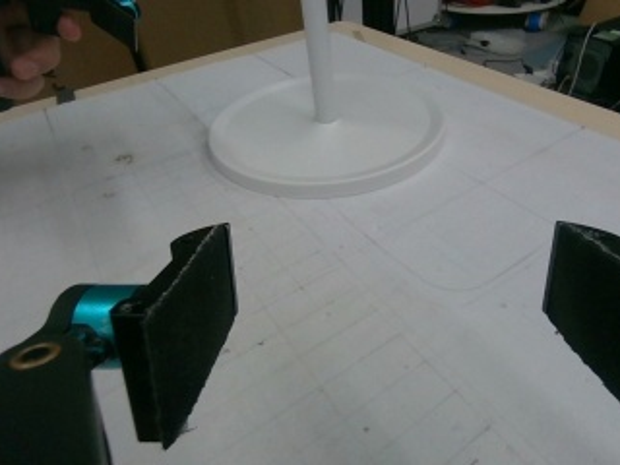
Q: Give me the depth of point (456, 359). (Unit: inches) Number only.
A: 7.7
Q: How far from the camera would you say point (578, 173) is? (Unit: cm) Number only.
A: 29.3
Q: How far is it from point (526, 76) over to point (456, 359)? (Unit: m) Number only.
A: 2.022
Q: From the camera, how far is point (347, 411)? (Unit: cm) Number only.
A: 18.4
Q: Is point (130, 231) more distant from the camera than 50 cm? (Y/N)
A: N
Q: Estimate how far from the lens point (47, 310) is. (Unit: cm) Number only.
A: 25.5
